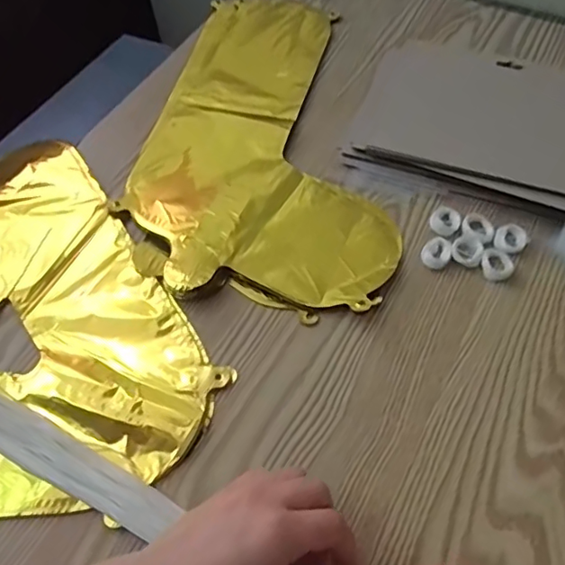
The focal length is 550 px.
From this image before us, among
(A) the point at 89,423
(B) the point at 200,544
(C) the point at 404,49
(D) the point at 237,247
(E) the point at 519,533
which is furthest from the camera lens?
(C) the point at 404,49

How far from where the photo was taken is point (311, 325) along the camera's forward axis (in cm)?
41.0

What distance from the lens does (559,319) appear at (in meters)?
0.402

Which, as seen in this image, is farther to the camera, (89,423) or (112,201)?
(112,201)

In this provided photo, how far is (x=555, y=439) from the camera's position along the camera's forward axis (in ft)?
1.148

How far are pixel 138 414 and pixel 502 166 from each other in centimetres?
37.0

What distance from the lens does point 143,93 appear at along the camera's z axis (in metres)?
0.586

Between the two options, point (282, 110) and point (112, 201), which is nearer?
point (112, 201)

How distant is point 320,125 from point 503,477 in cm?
35.6

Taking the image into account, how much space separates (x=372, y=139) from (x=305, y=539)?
36.8cm

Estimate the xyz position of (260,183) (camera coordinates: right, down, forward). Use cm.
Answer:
(-2.0, -8.7, 48.7)

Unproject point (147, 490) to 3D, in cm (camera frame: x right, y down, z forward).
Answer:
(-8.4, 13.0, 34.1)

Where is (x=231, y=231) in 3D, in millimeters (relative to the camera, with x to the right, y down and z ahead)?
(-42, -42, 452)

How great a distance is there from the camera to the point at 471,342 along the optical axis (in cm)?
39.5

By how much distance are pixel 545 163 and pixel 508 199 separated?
5.4cm

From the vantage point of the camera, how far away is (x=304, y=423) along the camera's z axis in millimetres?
366

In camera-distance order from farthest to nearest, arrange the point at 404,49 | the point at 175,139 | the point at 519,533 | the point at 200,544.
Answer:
1. the point at 404,49
2. the point at 175,139
3. the point at 519,533
4. the point at 200,544

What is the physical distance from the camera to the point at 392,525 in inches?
12.84

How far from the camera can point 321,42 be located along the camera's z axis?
2.020ft

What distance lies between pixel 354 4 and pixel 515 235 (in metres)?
0.380

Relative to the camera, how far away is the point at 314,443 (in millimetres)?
358

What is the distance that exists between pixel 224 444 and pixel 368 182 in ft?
0.866

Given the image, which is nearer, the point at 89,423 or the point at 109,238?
the point at 89,423
